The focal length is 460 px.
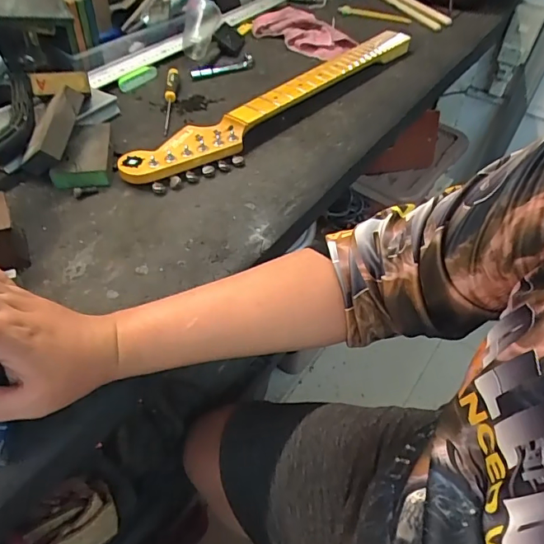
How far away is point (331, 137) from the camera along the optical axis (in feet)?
2.276

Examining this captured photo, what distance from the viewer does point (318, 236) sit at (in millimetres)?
1043

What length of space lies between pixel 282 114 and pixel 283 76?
23.9 centimetres

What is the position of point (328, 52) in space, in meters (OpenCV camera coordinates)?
(0.108, -0.420, 0.876)

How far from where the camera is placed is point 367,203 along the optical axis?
3.644ft

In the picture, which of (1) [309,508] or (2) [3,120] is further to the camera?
(2) [3,120]

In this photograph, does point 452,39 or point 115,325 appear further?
point 452,39

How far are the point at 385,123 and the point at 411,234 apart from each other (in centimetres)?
44.1

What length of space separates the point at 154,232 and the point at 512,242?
0.380 m

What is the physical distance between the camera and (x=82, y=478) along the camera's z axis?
666mm

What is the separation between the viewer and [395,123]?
765 mm

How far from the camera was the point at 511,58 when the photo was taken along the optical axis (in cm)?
121.3

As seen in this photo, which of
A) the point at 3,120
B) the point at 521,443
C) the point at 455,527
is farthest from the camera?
the point at 3,120

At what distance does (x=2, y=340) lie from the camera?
31.6 centimetres

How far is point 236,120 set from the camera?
2.136 ft

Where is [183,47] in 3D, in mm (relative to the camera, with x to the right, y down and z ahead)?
(-158, -401, 820)

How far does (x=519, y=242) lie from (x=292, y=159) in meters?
0.405

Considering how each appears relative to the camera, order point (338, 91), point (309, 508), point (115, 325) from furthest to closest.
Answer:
point (338, 91) → point (309, 508) → point (115, 325)

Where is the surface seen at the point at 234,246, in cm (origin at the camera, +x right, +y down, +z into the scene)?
(-4.4, -3.0, 53.3)

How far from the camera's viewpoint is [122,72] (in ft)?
2.484

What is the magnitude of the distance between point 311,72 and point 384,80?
6.78 inches

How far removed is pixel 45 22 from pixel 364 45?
56.4 centimetres
